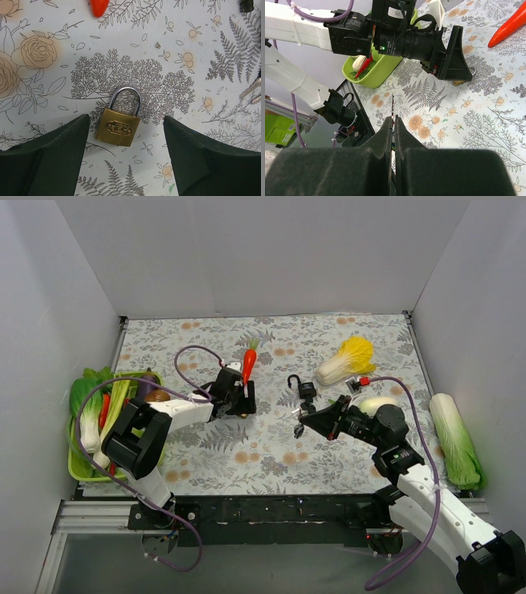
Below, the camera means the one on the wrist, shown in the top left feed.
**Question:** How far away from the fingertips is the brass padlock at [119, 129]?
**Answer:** approximately 1.4 cm

